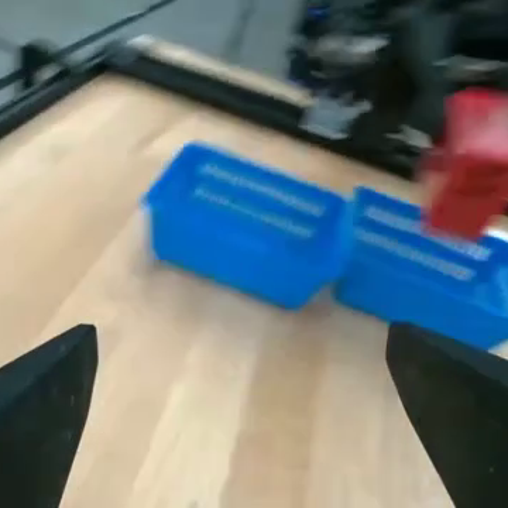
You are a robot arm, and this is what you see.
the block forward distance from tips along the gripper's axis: 8.9cm.
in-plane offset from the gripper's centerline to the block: Right by 10.2cm; up by 3.1cm.
